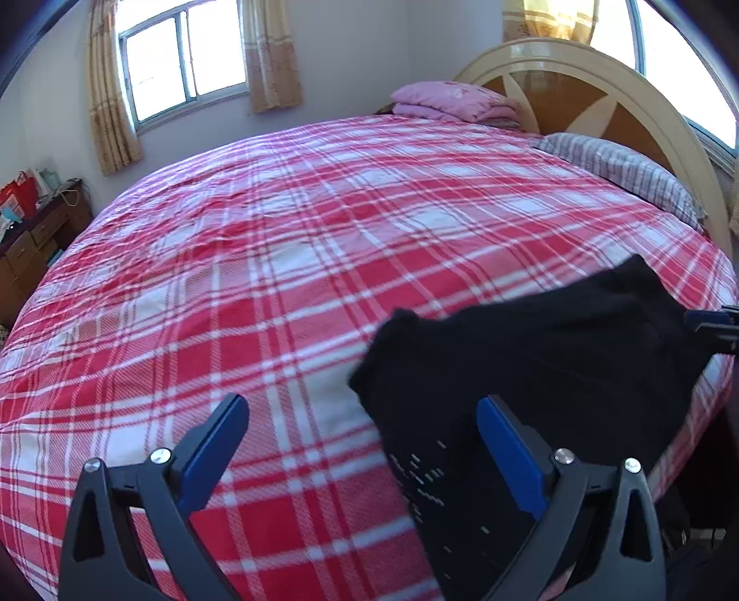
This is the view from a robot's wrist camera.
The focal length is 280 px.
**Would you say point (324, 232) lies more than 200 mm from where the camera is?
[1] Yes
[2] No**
[1] Yes

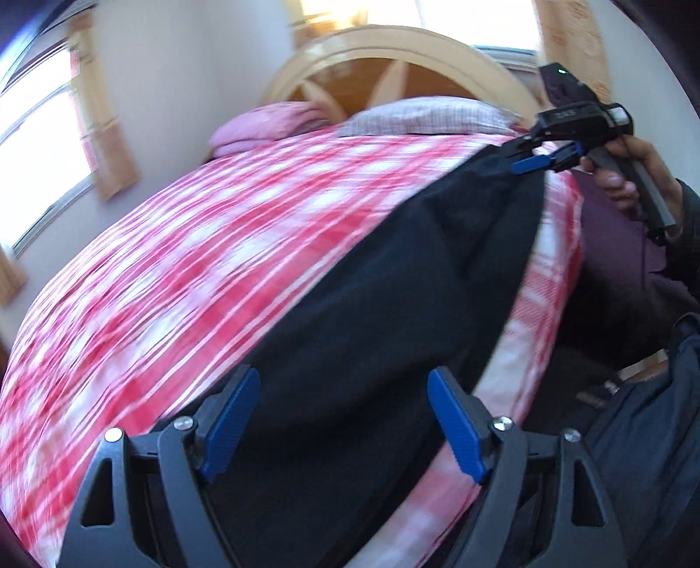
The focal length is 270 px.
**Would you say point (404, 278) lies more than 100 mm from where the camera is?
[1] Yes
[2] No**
[1] Yes

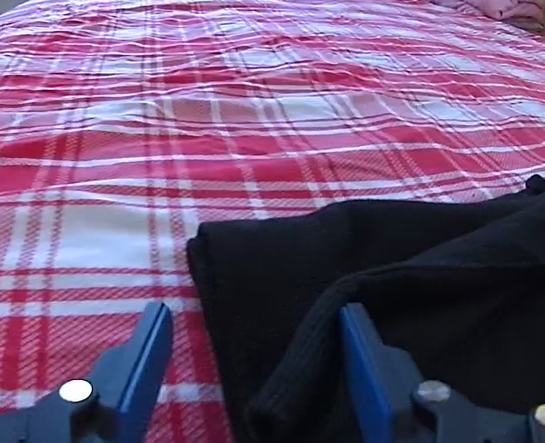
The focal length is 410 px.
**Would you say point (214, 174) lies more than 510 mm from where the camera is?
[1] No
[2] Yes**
[1] No

